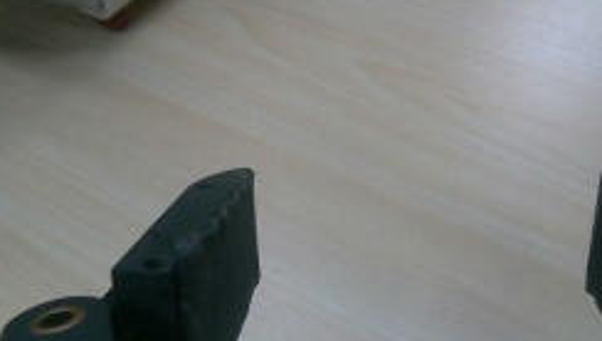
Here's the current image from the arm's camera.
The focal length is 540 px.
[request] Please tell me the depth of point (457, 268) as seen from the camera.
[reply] 182 mm.
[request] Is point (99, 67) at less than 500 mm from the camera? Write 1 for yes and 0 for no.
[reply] 1
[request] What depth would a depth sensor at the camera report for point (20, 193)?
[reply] 223 mm.
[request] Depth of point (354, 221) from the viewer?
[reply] 199 mm.
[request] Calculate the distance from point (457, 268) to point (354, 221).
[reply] 41 mm.
